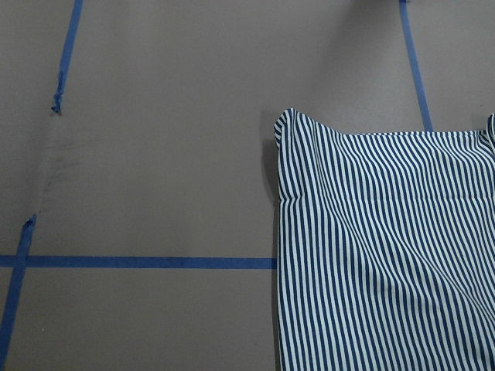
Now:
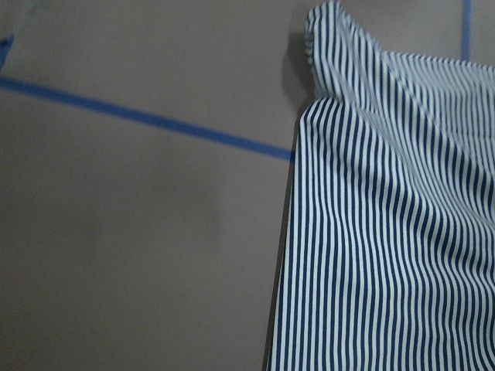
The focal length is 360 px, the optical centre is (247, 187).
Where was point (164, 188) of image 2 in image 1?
[192, 328]
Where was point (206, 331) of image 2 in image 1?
out of view
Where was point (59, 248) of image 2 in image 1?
out of view
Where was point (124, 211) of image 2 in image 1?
[161, 360]
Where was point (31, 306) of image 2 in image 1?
out of view
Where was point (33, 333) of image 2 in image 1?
out of view
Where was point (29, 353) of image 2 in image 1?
out of view
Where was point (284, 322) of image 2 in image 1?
out of view
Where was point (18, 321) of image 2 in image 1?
out of view
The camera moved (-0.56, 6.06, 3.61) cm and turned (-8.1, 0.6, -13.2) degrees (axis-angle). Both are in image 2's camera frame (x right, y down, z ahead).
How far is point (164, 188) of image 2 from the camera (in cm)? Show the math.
Match in image 1: (192, 328)
Lens distortion: small
With the camera's turn undone = (192, 328) rotated by (8.1, -0.6, 13.2) degrees = (167, 257)
Parallax in y = 257 − 188 = 69 px
Pixels from centre = 257 − 187 = 70 px
Depth = (focal length × move down − pixels from centre × move ahead) ÷ parallax = (360 × 6.06 − 70 × 3.61) ÷ 69 = (2181.6 − 252.7) ÷ 69 = 1928.9 ÷ 69 = 28.0 cm
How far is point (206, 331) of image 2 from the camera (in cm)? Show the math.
Match in image 1: out of view, so can't triangulate
Estimated depth ≈ 26.3 cm
